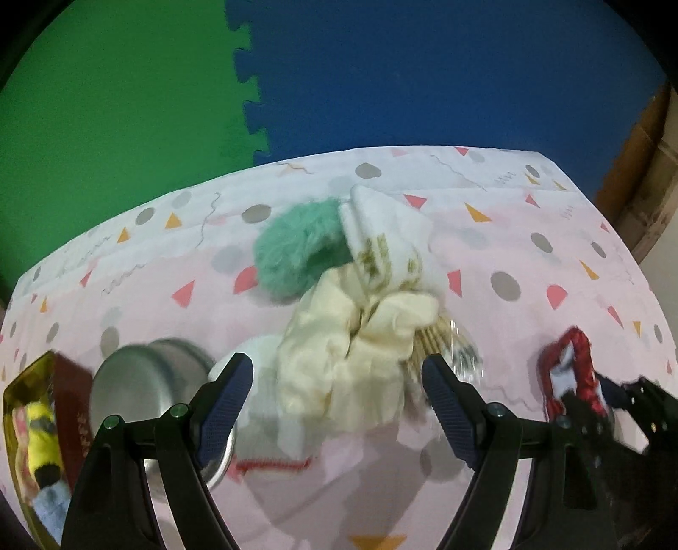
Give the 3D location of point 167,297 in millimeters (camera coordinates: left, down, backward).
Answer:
(153, 9, -199)

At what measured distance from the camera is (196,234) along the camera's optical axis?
240 mm

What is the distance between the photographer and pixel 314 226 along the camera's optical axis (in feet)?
0.487

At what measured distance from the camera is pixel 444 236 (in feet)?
0.757

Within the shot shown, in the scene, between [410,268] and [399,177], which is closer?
[410,268]

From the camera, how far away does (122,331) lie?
0.585 feet

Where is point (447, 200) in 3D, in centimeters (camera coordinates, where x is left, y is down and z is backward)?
(-12.3, -9.8, -26.3)

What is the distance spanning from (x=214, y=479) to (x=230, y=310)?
5.00 inches

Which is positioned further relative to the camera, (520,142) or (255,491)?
(520,142)

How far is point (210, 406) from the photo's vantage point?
73mm

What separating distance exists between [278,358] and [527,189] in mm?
396

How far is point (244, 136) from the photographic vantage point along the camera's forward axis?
0.281 meters

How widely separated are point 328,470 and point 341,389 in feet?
0.197

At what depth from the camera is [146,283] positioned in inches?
8.17

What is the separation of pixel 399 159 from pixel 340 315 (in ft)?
0.857

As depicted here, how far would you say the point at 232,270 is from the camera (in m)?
0.212

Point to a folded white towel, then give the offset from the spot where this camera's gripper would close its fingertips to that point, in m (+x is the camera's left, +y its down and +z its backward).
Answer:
(382,237), offset (-0.024, -0.061, -0.004)

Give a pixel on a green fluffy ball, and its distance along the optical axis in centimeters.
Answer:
(293, 250), 14.9 centimeters

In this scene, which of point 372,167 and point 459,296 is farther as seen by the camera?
point 372,167

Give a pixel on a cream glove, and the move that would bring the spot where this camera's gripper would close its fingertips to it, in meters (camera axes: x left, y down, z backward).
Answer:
[339, 360], offset (-0.001, 0.001, 0.004)
